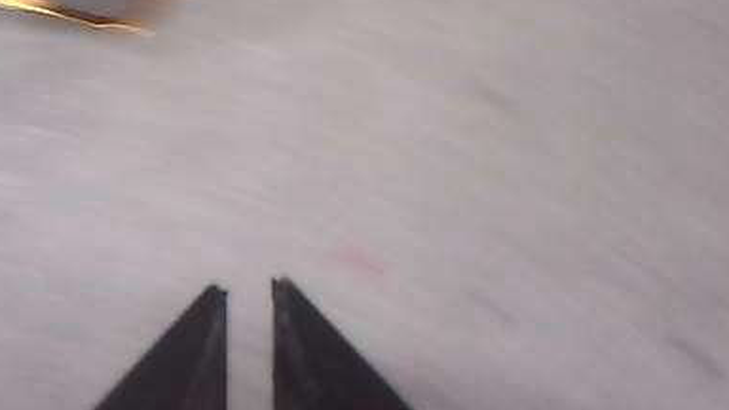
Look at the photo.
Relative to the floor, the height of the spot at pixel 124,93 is 0.000 m.
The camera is 0.213 m above the floor.
